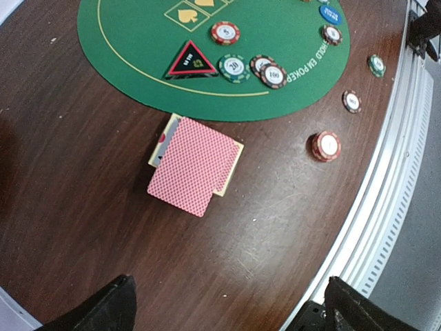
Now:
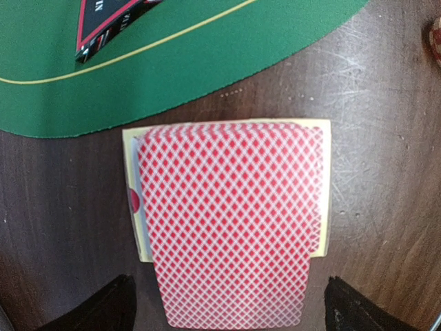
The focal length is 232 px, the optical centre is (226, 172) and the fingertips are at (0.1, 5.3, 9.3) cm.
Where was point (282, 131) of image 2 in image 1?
[226, 139]
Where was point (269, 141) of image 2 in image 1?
[221, 140]
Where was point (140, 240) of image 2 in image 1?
[154, 154]
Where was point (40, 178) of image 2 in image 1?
[110, 110]
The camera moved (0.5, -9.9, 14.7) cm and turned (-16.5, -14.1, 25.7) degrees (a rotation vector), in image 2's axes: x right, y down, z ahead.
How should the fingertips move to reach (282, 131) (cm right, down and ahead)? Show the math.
Same point in image 1: (226, 139)
Lens distortion: small
Corrected for the turn = (226, 139) rotated by (16.5, 14.1, -25.7) degrees = (253, 56)
Shift in y = 56 − 131 = -75 px
Pixels from centre = 56 − 172 = -116 px
Depth = (focal length × move down − pixels from centre × move ahead) ÷ shift = (232 × (-9.9) − (-116) × 14.7) ÷ (-75) = (-2296.8 − (-1705.2)) ÷ (-75) = -591.6 ÷ (-75) = 7.9 cm
Right of the camera = (x − centre x) × depth ÷ focal length = (282 − 226) × 7.9 ÷ 232 = 1.9 cm
Down from the camera = (y − centre y) × depth ÷ focal length = (131 − 172) × 7.9 ÷ 232 = -1.4 cm
From the fingertips = (right, down, depth) − fingertips = (1.9, -1.4, 7.9) − (0.1, 5.3, 9.3) = (1.8, -6.7, -1.4) cm
Between the fingers? no
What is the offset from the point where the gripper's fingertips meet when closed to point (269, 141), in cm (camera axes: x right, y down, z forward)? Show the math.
Same point in image 1: (221, 140)
Lens distortion: small
Corrected for the turn = (221, 140) rotated by (16.5, 14.1, -25.7) degrees = (248, 60)
Shift in y = 60 − 141 = -81 px
Pixels from centre = 60 − 172 = -112 px
Depth = (focal length × move down − pixels from centre × move ahead) ÷ shift = (232 × (-9.9) − (-112) × 14.7) ÷ (-81) = (-2296.8 − (-1646.4)) ÷ (-81) = -650.4 ÷ (-81) = 8.0 cm
Right of the camera = (x − centre x) × depth ÷ focal length = (269 − 226) × 8.0 ÷ 232 = 1.5 cm
Down from the camera = (y − centre y) × depth ÷ focal length = (141 − 172) × 8.0 ÷ 232 = -1.1 cm
From the fingertips = (right, down, depth) − fingertips = (1.5, -1.1, 8.0) − (0.1, 5.3, 9.3) = (1.4, -6.4, -1.3) cm
Between the fingers? no
